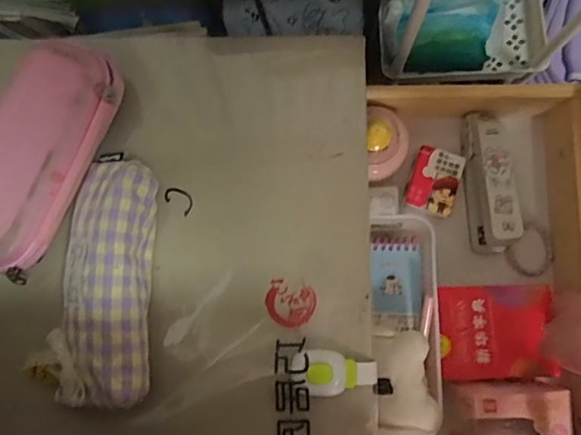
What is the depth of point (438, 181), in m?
0.580
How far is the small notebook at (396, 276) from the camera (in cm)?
55.2
